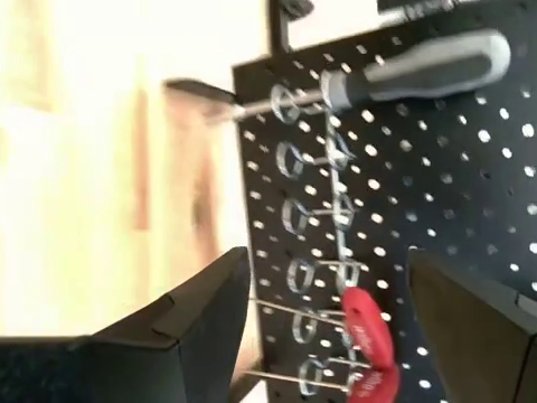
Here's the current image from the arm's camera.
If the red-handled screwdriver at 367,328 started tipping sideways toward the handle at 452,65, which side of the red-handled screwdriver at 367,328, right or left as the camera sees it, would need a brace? right
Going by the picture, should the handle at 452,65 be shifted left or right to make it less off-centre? left
